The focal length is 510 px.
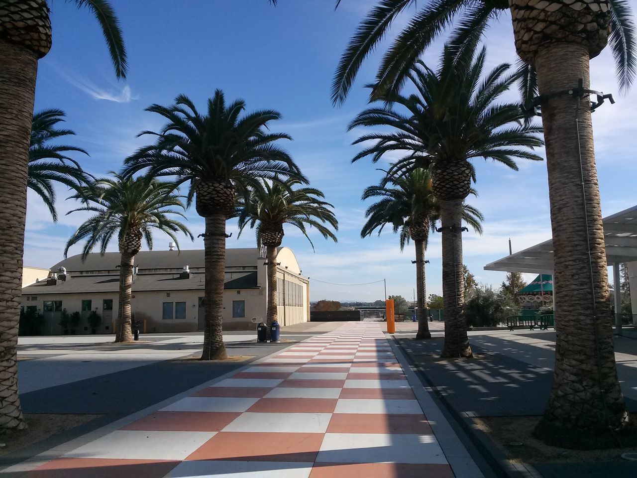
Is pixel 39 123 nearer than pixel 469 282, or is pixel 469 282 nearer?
pixel 39 123

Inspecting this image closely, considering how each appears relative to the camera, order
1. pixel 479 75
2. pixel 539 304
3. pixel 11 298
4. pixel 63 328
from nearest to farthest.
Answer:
pixel 11 298 → pixel 479 75 → pixel 63 328 → pixel 539 304

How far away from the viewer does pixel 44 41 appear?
7.87 metres

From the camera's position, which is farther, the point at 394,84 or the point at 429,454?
the point at 394,84

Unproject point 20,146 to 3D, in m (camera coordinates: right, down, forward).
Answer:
(-4.39, -1.37, 7.50)

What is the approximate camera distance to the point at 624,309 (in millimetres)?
32156

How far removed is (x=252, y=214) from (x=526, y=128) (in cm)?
1531

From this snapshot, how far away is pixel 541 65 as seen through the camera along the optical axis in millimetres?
6984

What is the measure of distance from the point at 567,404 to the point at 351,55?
279 inches

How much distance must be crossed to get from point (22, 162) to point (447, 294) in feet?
38.8

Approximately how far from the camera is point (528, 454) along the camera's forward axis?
5742 millimetres

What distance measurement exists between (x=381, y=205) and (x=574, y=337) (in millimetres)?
19998

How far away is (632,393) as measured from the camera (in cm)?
907

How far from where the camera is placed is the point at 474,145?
15.7 meters

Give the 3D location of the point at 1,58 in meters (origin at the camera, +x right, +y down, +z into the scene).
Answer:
(-4.68, -2.67, 7.51)

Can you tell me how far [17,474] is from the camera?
5453 mm

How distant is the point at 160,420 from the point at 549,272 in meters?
28.3

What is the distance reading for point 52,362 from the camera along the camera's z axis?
1647cm

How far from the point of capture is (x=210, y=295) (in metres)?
16.1

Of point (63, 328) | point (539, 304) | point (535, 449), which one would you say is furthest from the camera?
point (539, 304)

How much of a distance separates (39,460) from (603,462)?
6294 mm

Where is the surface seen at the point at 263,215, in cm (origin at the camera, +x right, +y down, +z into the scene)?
(-294, -123, 2694)

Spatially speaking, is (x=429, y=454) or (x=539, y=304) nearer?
(x=429, y=454)
